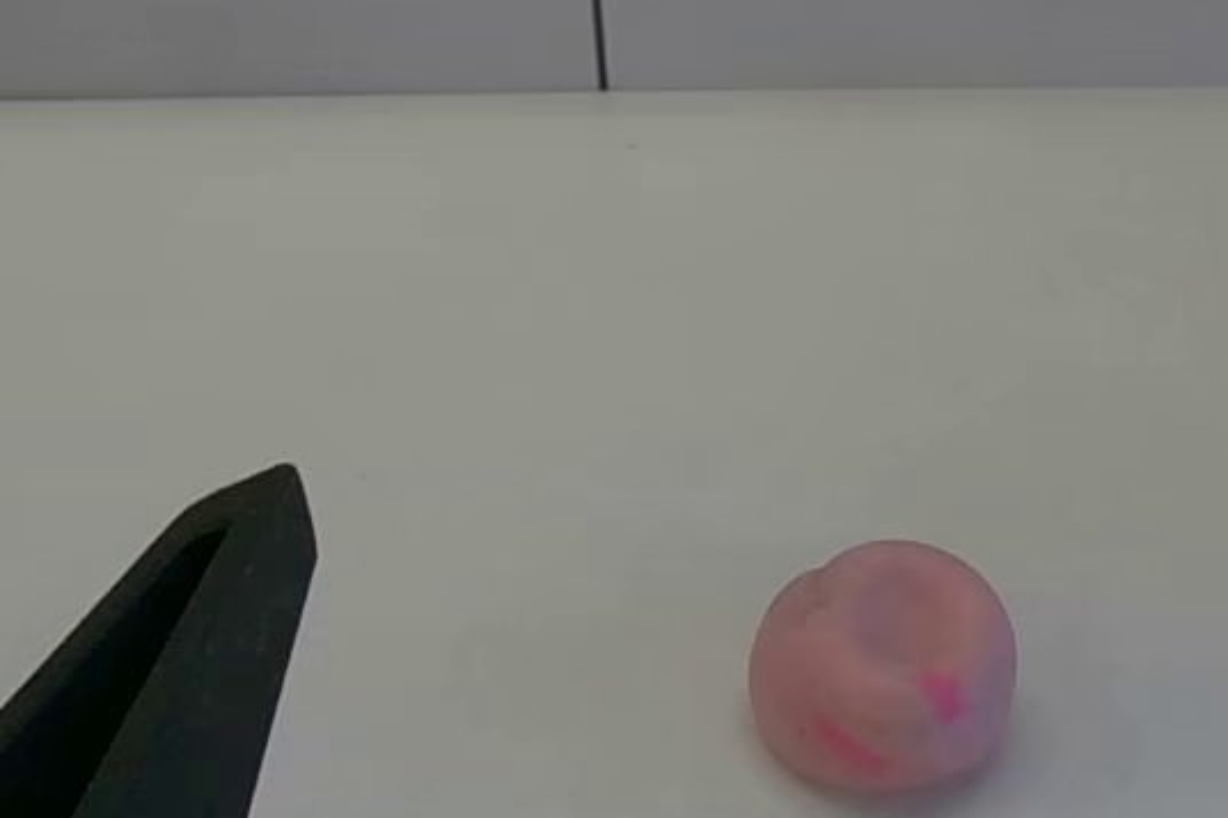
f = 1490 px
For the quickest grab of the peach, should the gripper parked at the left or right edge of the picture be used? right
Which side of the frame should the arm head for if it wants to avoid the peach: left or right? left
